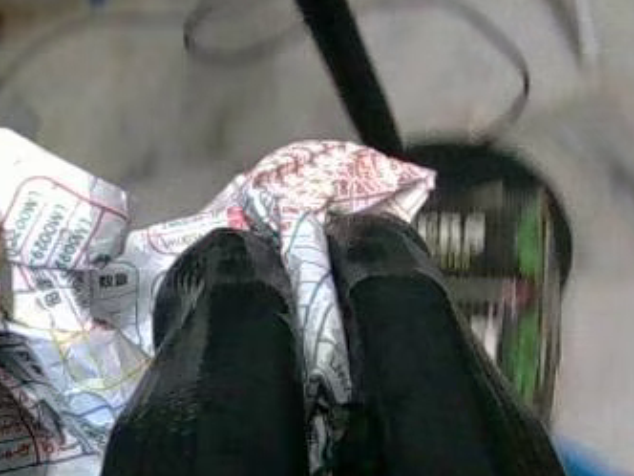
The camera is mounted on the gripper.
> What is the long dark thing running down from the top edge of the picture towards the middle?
A black strap or band
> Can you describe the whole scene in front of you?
Two black gripper fingers reach in from the bottom of the view, with crumpled white printed sheeting between them and spread out to the left. To the right is a dark, rounded item with green and white parts, and a black strap runs up from near it. The background is a blurry grey surface with a thin looping cord or strap across it.
> quick check: the surface at (94, 442) or the surface at (340, 21) closer to cam?
the surface at (94, 442)
> i need the depth for the crumpled printed wrapper @ (16, 324)
90 mm
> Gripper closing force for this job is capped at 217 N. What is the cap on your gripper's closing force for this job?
217 N
